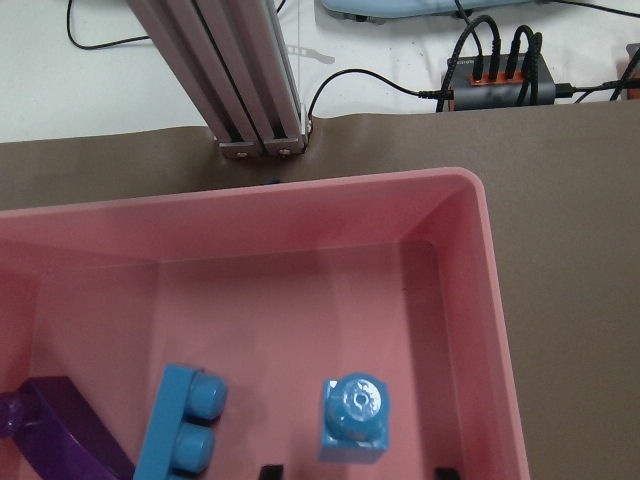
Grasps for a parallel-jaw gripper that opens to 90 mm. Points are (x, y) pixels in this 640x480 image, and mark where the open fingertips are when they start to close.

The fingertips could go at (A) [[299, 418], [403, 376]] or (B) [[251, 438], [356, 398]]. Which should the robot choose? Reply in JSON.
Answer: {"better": "A", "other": "finger_hits_object"}

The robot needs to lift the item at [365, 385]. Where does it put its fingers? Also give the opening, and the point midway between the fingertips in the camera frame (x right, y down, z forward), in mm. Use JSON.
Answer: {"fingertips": [[302, 409], [411, 412]], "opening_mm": 53, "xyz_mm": [17, 84, 225]}

